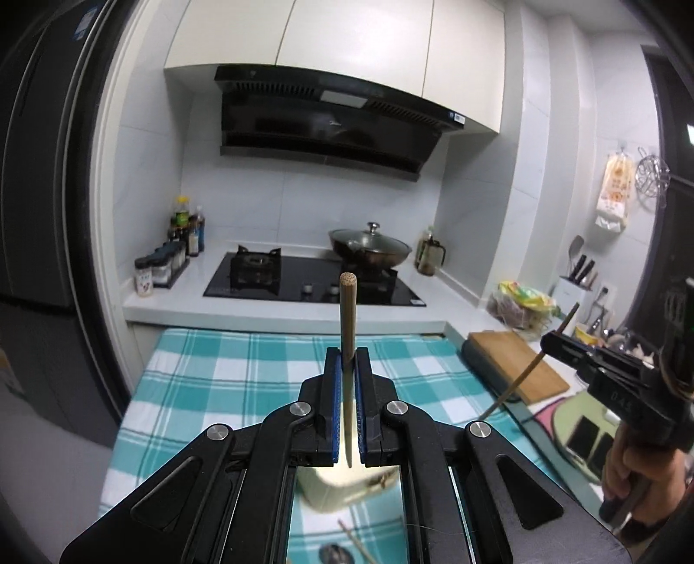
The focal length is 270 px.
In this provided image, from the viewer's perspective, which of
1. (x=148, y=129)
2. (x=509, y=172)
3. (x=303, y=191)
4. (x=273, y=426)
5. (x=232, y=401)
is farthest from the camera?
(x=303, y=191)

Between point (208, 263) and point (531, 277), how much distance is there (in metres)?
1.31

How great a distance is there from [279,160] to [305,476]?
1.13m

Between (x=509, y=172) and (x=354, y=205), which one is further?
(x=354, y=205)

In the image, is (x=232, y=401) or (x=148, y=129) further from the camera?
(x=148, y=129)

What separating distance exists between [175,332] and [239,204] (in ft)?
2.24

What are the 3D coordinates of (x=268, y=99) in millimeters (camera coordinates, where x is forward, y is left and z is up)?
(754, 272, 667)

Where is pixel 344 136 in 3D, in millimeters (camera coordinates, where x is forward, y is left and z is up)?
(935, 0, 592)

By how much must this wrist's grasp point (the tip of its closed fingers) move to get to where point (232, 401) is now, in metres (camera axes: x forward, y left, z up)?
(0.347, 0.228, -0.197)

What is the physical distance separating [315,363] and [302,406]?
58.8cm

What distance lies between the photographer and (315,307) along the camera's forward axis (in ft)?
2.61

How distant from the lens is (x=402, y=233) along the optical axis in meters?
1.32

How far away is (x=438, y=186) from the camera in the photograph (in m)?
1.26

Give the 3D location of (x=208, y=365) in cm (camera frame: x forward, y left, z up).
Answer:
(55.4, 32.1, -18.3)

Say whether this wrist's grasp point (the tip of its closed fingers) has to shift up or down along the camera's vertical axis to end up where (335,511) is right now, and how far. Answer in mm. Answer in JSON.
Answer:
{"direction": "down", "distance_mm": 308}

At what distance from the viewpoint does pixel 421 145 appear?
98.6 centimetres

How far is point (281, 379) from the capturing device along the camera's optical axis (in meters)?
0.57

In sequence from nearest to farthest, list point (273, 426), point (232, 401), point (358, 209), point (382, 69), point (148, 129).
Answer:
point (273, 426), point (232, 401), point (148, 129), point (382, 69), point (358, 209)

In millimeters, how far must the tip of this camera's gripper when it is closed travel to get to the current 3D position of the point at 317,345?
596

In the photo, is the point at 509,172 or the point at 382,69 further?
the point at 509,172

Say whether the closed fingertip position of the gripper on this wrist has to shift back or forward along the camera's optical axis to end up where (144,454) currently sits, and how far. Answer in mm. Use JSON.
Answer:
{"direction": "forward", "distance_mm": 166}

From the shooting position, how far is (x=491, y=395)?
60.2cm

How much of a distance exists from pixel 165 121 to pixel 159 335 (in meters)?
0.73

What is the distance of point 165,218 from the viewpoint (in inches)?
33.61

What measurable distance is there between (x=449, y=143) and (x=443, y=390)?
1182 mm

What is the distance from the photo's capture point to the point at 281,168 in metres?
1.07

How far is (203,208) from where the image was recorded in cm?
105.2
